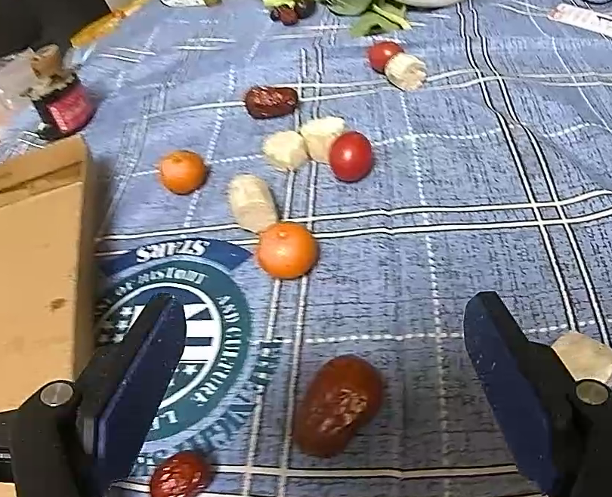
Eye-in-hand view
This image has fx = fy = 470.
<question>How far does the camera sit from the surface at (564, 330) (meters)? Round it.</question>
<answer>roughly 0.20 meters</answer>
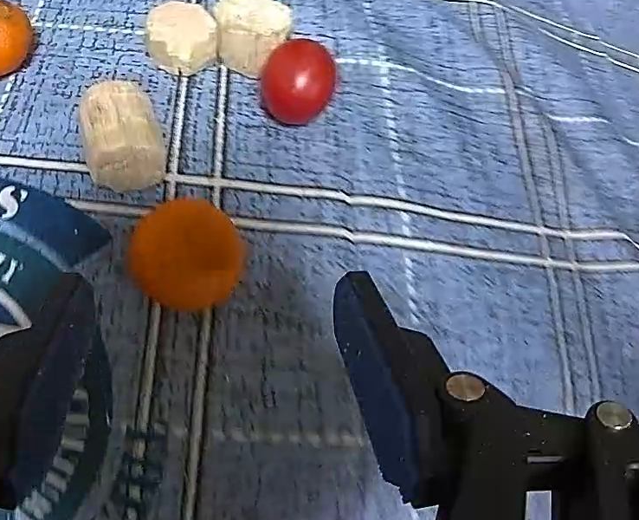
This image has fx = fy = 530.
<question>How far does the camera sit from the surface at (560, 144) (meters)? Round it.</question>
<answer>roughly 0.24 meters</answer>
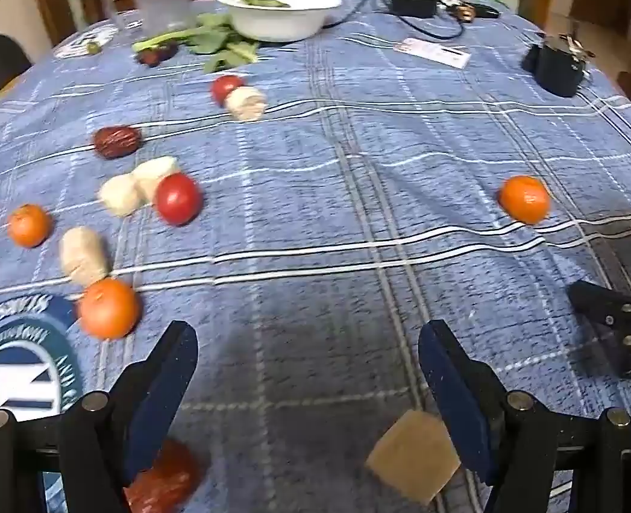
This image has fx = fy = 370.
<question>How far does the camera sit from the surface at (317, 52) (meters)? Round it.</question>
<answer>roughly 0.37 meters</answer>
